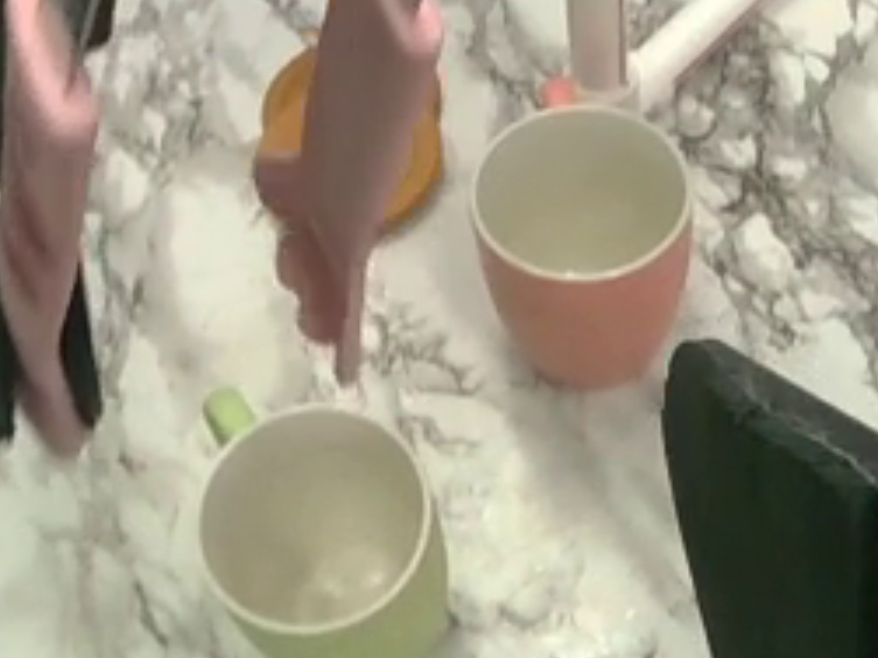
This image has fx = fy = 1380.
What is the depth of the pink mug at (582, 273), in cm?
55.7
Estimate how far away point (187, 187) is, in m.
0.685
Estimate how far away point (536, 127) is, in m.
0.537
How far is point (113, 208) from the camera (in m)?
0.687
